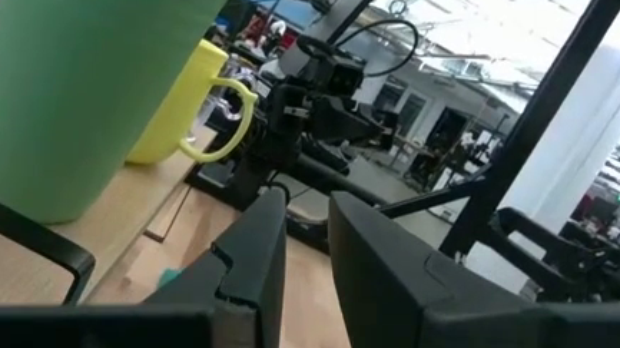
[INFO] fingertip-nearest of the green cup seen at (110,2), the handle seen at (202,158): The green cup.
[INFO] the yellow mug seen at (165,133) fingertip range: 23.1 cm.
